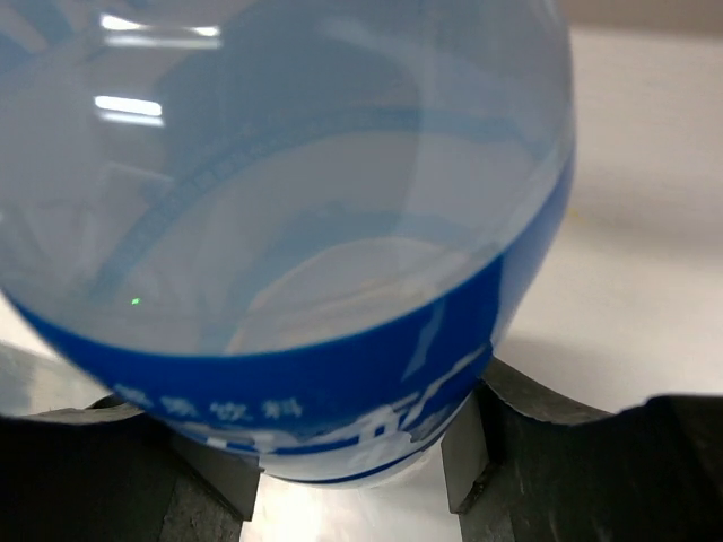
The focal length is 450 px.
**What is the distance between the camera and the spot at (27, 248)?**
24.9 cm

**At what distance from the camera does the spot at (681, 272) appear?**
19.5 cm

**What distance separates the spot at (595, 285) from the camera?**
19.8 cm

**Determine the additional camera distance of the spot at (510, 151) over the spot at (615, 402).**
4.2 cm

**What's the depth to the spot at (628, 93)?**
22.5 cm

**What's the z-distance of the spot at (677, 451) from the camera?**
3.4 cm

